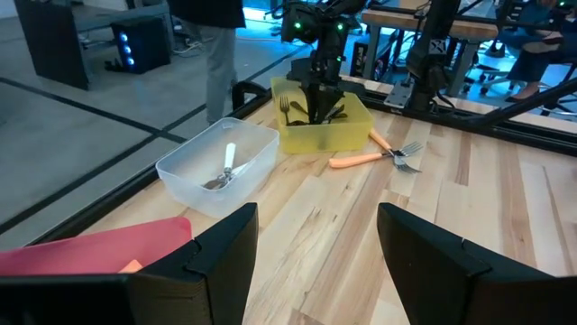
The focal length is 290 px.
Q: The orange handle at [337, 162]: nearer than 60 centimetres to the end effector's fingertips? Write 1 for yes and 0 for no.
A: 1
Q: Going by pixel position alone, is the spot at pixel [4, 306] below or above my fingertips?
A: below
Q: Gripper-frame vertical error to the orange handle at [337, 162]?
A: down 12.7 centimetres
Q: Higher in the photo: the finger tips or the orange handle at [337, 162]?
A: the orange handle at [337, 162]
